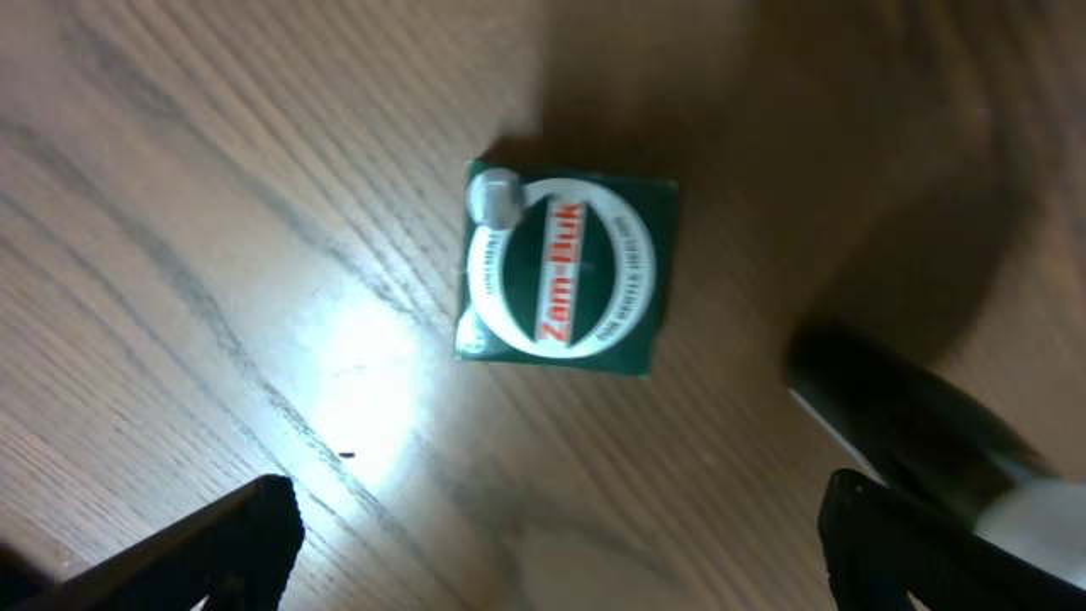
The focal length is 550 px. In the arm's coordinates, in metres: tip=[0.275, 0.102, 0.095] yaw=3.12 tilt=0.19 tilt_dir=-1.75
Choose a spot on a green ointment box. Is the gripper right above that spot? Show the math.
Green ointment box: at (564, 285)
Where the gripper would land: (536, 347)
Gap right in the picture ≈ 0.008 m
Gap up in the picture ≈ 0.019 m
Picture right, in the arm's axes = (cos(yaw), sin(yaw)) = (cos(3.12), sin(3.12)) = (-1.000, 0.022)
Picture up, in the arm's axes = (-sin(yaw), cos(yaw)) = (-0.022, -1.000)
Move = gap right × picture right + gap up × picture up = 0.008 × (-1.000, 0.022) + 0.019 × (-0.022, -1.000) = (-0.008, -0.019) m
Target = tip + move = (0.275, 0.102) + (-0.008, -0.019) = (0.267, 0.083) m
Distance to move = √((-0.008)² + (-0.019)²) = 0.021 m
Lined up (within 0.02 m)? 0.021 ≥ 0.02, so no
